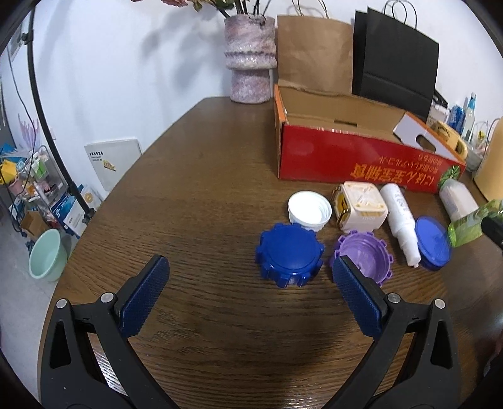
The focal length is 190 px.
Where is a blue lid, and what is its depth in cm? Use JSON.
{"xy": [289, 253], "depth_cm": 13.5}
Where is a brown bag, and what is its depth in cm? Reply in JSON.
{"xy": [315, 47], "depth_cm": 35.8}
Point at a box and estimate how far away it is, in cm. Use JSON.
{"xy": [329, 138], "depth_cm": 17.6}
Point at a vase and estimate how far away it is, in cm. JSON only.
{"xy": [250, 47], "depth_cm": 33.6}
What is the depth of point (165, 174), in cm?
23.7
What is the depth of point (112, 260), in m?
0.14
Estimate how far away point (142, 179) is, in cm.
23.0
